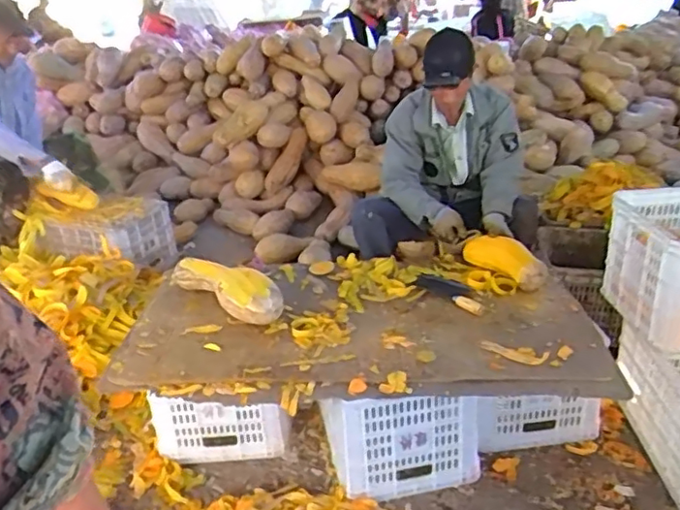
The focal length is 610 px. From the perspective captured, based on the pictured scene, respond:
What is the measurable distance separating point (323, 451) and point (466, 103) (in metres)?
1.147

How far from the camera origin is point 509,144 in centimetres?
205.2

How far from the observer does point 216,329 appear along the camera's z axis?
162.6cm

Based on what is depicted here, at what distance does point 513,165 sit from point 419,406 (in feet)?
3.261

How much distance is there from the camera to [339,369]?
1423mm

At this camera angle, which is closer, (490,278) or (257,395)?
(257,395)

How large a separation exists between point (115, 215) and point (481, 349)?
1693mm

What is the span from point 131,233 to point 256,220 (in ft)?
2.196

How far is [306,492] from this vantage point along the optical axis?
1484mm

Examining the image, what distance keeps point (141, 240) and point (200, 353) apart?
3.560 feet

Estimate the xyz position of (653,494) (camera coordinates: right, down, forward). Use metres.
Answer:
(0.702, 0.537, 1.375)

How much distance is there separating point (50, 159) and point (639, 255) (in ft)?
7.121

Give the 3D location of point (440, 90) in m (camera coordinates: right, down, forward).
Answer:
(0.302, -0.495, 1.852)

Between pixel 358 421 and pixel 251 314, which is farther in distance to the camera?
pixel 251 314

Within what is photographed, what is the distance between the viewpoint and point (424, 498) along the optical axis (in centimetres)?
143.3

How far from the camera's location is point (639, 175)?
6.937 feet

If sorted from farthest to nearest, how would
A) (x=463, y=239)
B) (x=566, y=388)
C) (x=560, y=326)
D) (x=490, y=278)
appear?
1. (x=463, y=239)
2. (x=490, y=278)
3. (x=560, y=326)
4. (x=566, y=388)

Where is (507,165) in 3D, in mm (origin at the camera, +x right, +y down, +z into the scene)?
(555, -298, 2040)

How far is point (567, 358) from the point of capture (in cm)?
137.8

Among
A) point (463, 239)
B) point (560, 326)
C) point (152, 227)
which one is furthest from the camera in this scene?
point (152, 227)

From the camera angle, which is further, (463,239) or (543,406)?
(463,239)

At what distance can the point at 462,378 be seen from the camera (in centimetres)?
136.7

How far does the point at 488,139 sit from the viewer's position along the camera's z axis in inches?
78.90
